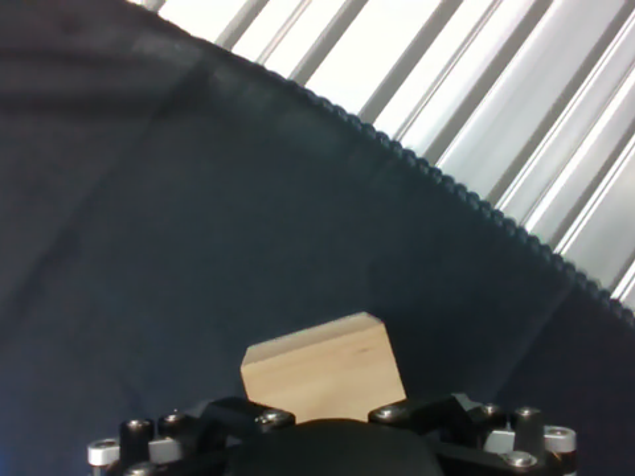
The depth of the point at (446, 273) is 0.304 m.
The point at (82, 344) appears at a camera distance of 0.292 m.
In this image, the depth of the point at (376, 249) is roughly 0.303 m.
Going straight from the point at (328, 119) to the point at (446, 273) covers 0.099 m.
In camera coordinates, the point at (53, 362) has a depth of 0.291 m.
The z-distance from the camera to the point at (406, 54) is 0.311 m.
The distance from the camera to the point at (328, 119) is 0.304 m.
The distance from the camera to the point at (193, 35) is 0.303 m.
